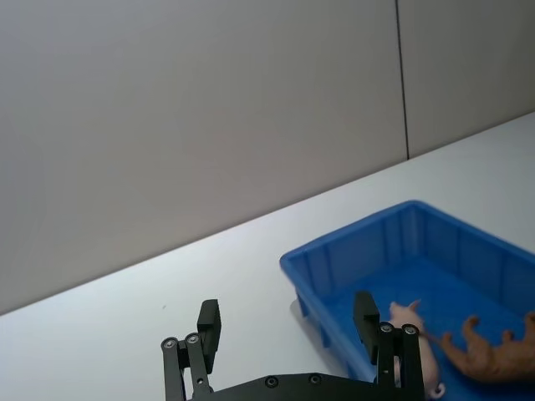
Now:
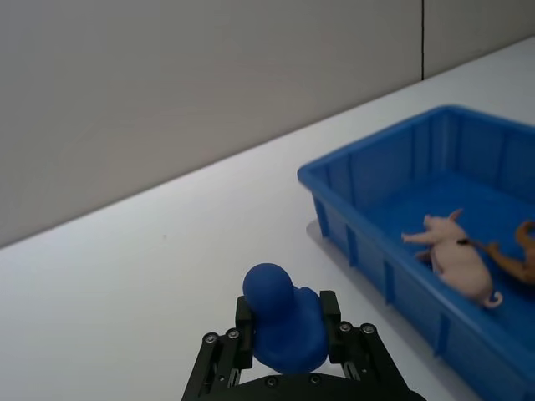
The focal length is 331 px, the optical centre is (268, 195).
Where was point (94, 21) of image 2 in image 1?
[119, 118]
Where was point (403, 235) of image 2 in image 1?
hidden
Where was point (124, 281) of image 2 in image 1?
[125, 350]
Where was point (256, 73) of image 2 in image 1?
[255, 156]
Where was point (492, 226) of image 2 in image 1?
[450, 315]
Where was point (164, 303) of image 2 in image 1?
[158, 374]
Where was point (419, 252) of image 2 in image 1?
hidden
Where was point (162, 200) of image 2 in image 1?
[165, 269]
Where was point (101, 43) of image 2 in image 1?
[123, 135]
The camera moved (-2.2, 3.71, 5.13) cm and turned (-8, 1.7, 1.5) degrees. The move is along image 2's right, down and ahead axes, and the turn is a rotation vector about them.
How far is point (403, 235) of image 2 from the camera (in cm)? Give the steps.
Same point in image 1: hidden, so can't triangulate
Depth ≈ 27.2 cm
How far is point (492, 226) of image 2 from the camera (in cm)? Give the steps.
Same point in image 1: (450, 315)
Lens distortion: small
With the camera's turn undone = (450, 315) rotated by (8, -1.7, -1.5) degrees = (433, 259)
Shift in x = 433 − 492 = -59 px
Pixels from centre = 433 − 268 = 165 px
Depth = (focal length × move right − pixels from centre × move ahead) ÷ shift = (331 × (-2.2) − 165 × 5.13) ÷ (-59) = (-728.2 − 846.45) ÷ (-59) = -1574.65 ÷ (-59) = 26.7 cm
